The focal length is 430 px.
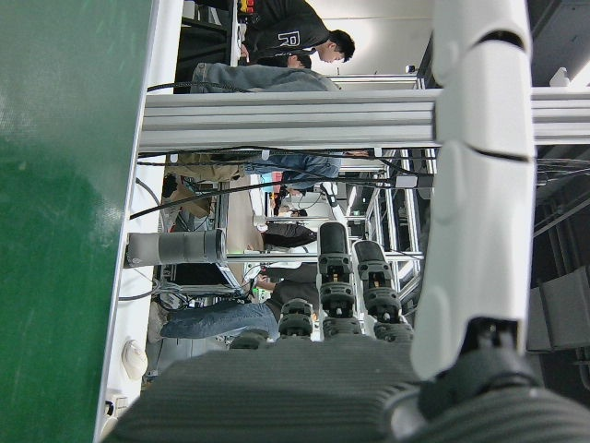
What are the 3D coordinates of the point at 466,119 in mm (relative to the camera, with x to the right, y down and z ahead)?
(30, -19, 76)

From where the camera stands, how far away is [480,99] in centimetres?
7.5

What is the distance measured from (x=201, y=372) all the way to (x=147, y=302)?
1114 millimetres

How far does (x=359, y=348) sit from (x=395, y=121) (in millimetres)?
418

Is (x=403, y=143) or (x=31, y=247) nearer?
(x=31, y=247)

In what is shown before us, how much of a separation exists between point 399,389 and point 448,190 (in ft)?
0.128

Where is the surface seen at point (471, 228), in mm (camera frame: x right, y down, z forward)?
(29, 1, 71)

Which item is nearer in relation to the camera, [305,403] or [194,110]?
[305,403]

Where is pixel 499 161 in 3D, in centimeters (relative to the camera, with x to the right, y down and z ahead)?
(3.4, -1.1, 7.2)

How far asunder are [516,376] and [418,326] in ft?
0.058

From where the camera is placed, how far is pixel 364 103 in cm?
48.3

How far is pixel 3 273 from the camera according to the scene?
6.67 inches

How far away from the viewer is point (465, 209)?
0.073 m

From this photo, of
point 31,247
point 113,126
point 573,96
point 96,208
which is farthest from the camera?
point 573,96

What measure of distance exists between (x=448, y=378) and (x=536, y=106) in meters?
0.499

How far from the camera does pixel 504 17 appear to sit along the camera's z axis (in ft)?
0.256

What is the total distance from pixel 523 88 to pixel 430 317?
0.143 ft

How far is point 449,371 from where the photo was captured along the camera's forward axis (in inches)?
2.82

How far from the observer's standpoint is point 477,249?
2.76 inches

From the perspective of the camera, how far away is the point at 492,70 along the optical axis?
7.6 centimetres

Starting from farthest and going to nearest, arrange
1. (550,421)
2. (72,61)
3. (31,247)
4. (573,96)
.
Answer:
(573,96), (72,61), (31,247), (550,421)

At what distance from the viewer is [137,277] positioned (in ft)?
3.523

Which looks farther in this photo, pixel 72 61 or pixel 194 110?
pixel 194 110
